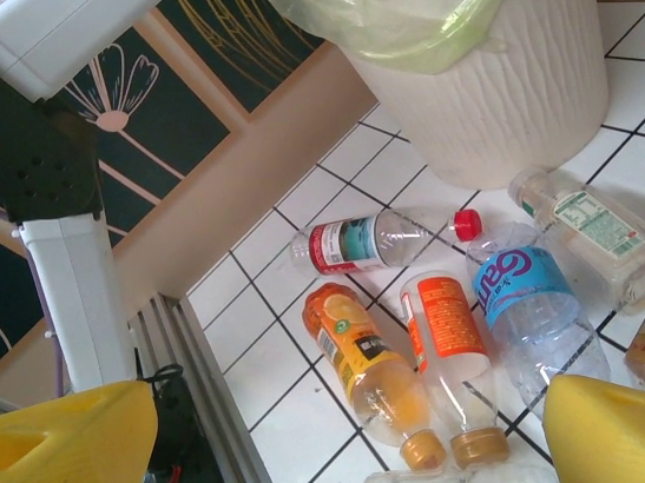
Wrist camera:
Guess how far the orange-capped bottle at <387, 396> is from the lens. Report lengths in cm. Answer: 39.0 centimeters
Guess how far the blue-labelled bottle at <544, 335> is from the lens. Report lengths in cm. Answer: 33.2 centimeters
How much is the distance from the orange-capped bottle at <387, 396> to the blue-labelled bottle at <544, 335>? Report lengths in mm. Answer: 137 millimeters
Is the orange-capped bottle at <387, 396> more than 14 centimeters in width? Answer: no
